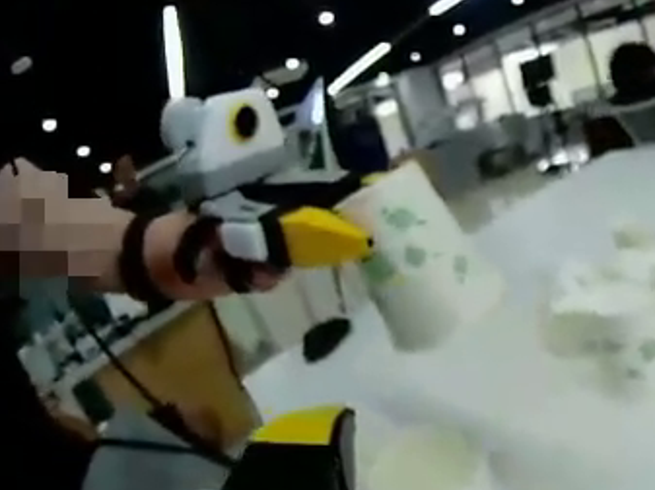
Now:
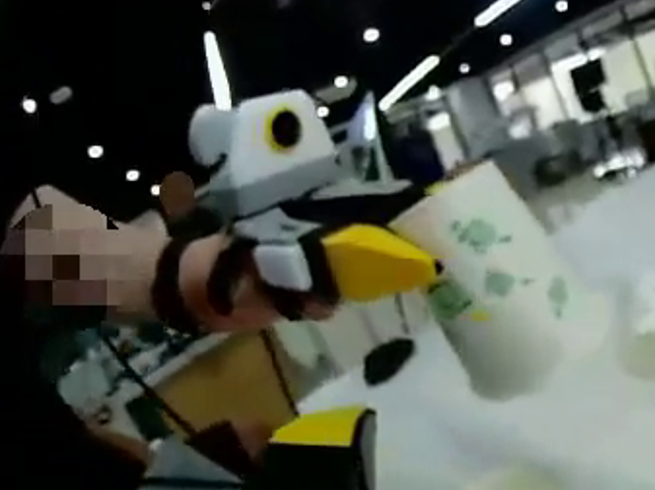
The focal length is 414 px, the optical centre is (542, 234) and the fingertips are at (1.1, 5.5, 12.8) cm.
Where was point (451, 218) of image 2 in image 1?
[382, 206]
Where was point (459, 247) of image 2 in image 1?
[388, 229]
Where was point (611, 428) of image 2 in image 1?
[527, 399]
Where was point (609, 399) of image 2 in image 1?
[527, 373]
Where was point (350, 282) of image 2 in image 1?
[301, 254]
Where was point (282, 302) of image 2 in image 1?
[232, 276]
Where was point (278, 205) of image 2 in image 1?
[237, 188]
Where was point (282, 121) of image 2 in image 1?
[243, 115]
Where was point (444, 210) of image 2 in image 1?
[377, 199]
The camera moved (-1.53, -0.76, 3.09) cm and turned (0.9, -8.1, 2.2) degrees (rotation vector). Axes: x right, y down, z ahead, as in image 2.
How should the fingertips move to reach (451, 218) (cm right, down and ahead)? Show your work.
In image 1: (382, 206)
Lens distortion: too large to triangulate
Estimated depth ≈ 14.7 cm
Right of the camera = (x - centre x) × depth / focal length = (451 - 542) × 14.7 / 414 = -3.2 cm
Down from the camera = (y - centre y) × depth / focal length = (218 - 234) × 14.7 / 414 = -0.6 cm
From the fingertips = (right, down, depth) - fingertips = (-3.2, -0.6, 14.7) - (1.1, 5.5, 12.8) = (-4.3, -6.1, 1.9) cm
Between the fingers? no
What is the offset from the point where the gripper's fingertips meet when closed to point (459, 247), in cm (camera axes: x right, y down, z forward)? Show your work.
In image 1: (388, 229)
Lens distortion: small
Without the rotation = (388, 229) rotated by (-0.9, 8.1, -2.2) degrees = (452, 240)
Disparity in x = 452 - 459 = -7 px, too small to triangulate
Estimated depth ≈ 14.7 cm
Right of the camera = (x - centre x) × depth / focal length = (459 - 542) × 14.7 / 414 = -2.9 cm
Down from the camera = (y - centre y) × depth / focal length = (247 - 234) × 14.7 / 414 = 0.5 cm
From the fingertips = (right, down, depth) - fingertips = (-2.9, 0.5, 14.7) - (1.1, 5.5, 12.8) = (-4.0, -5.0, 1.9) cm
Between the fingers? no
